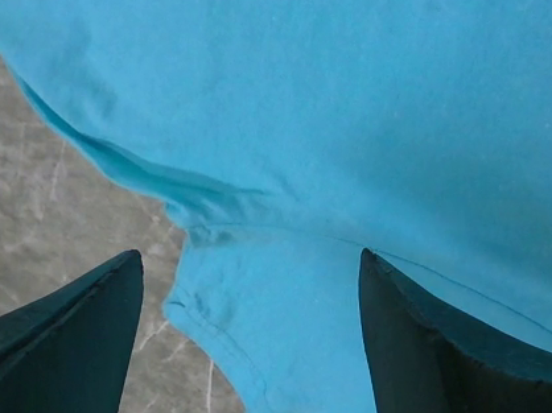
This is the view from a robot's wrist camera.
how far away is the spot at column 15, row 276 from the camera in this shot Estimated at 13.5 in.
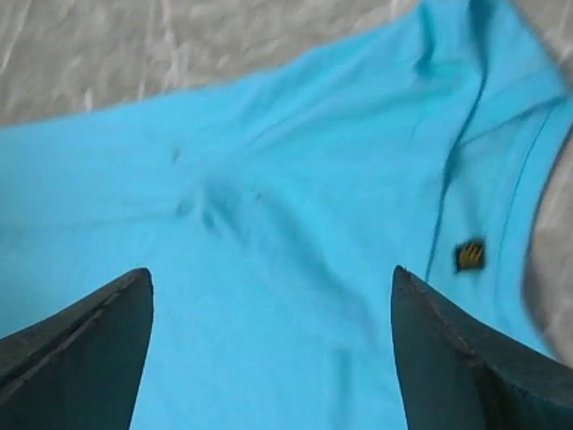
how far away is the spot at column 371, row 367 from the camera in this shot Estimated at 13.2 in.
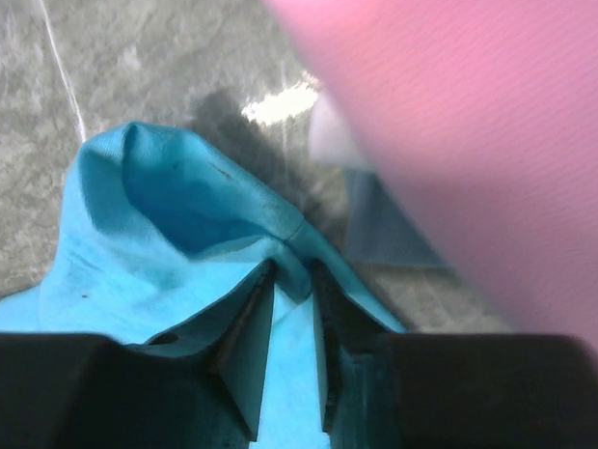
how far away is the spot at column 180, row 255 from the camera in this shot Estimated at 5.8 in.
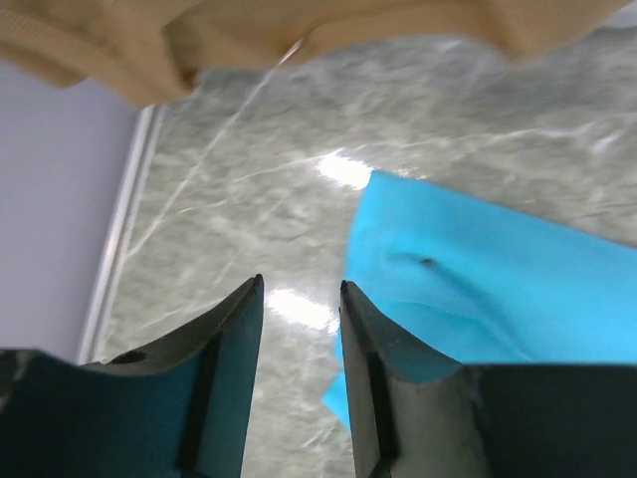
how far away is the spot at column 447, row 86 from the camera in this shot Estimated at 10.8 in.
